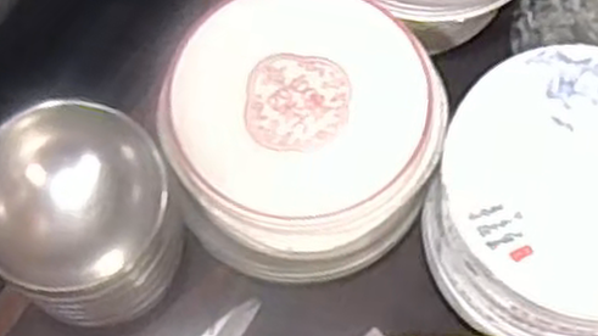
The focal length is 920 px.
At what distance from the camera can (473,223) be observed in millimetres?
558

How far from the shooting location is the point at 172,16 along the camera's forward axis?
2.439 ft

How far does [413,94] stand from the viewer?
24.56 inches

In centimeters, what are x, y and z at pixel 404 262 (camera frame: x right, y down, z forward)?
(7.8, 6.9, 69.0)

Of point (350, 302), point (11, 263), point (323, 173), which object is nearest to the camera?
point (11, 263)

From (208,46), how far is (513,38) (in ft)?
0.82

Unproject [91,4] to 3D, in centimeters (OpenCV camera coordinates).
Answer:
(-14.2, -11.2, 62.7)

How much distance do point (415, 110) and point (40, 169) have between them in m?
0.24

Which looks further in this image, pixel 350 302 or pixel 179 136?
pixel 350 302

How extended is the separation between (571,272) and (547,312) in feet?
0.10

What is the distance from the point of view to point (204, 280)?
69.9cm

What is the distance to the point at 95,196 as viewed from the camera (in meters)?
0.58

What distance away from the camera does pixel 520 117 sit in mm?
603

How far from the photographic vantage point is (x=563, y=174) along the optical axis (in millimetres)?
594

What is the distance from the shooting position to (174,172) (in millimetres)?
614

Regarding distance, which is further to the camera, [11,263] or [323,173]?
[323,173]

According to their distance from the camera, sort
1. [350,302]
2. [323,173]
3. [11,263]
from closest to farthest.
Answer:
[11,263], [323,173], [350,302]

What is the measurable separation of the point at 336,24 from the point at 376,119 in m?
0.07

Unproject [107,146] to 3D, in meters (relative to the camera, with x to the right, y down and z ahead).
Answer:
(-0.120, -0.014, 0.579)

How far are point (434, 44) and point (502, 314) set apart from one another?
0.23 m

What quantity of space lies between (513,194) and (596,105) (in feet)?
0.28

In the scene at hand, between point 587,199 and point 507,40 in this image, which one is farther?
point 507,40

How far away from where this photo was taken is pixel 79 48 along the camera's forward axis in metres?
0.65
